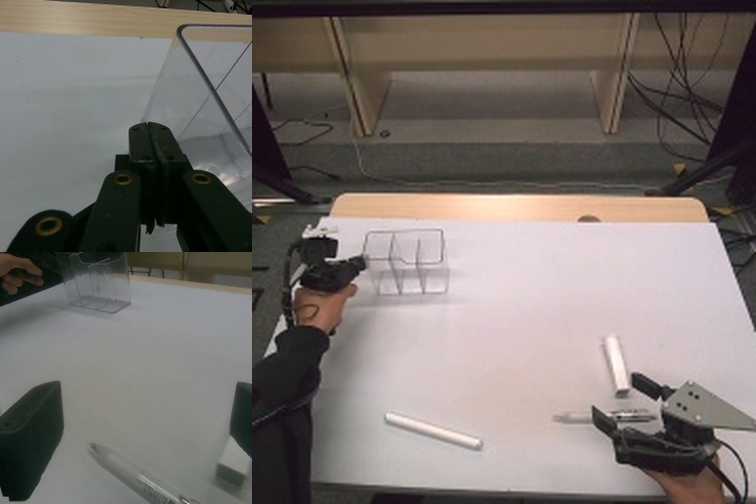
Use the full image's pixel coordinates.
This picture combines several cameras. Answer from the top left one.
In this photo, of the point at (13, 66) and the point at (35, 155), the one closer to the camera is the point at (35, 155).
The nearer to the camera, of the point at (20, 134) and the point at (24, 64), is the point at (20, 134).
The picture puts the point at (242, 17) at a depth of thirty-seven centimetres.
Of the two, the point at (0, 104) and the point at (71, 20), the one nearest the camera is the point at (0, 104).
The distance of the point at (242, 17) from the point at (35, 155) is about thirty-eight centimetres.
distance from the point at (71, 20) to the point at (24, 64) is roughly eleven centimetres
